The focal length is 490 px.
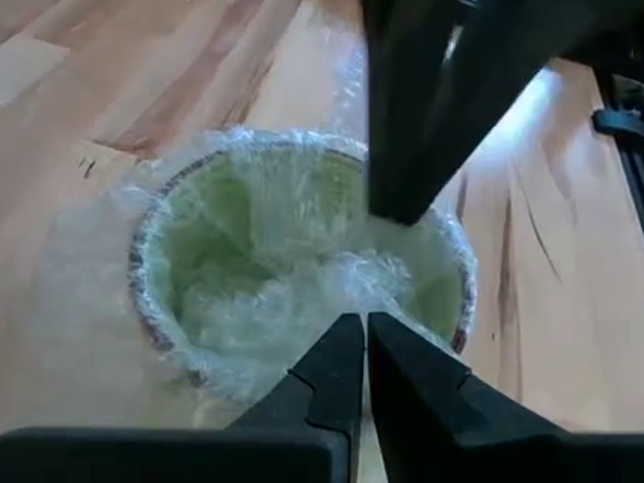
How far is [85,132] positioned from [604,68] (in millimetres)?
469

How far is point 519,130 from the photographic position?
0.389 m

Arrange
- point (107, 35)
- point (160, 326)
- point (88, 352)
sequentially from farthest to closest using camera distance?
point (107, 35)
point (88, 352)
point (160, 326)

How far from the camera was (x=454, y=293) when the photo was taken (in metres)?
0.133

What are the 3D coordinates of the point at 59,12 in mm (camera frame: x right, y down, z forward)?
(-194, -169, 359)

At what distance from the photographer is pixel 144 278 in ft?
0.412

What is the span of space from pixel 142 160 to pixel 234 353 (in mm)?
193

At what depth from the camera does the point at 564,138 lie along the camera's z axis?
1.294ft

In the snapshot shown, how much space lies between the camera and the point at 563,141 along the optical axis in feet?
1.287

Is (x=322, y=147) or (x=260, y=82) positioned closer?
(x=322, y=147)

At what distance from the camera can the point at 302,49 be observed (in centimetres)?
40.0

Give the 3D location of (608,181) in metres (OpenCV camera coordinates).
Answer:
(0.213, -0.044, 0.366)

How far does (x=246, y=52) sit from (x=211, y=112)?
83 millimetres

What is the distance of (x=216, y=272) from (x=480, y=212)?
0.219 m

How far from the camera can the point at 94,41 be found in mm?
345

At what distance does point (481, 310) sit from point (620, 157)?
22.2 centimetres

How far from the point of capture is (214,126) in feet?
1.035

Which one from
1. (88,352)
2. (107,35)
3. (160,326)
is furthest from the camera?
(107,35)

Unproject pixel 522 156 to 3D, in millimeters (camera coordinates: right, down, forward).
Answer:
(148, -63, 366)

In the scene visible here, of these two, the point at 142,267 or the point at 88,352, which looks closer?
the point at 142,267

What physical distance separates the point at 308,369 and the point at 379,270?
0.067 meters

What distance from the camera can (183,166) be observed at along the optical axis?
13.8 cm

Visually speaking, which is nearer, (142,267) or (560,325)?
(142,267)
